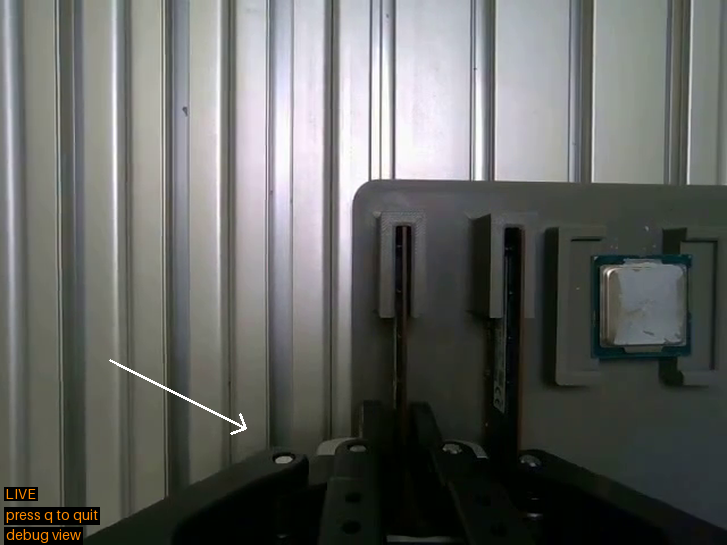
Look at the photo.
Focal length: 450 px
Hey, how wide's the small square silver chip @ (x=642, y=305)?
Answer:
I'd estimate 3.2 cm.
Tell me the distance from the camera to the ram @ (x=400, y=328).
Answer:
15.1 cm, roughly.
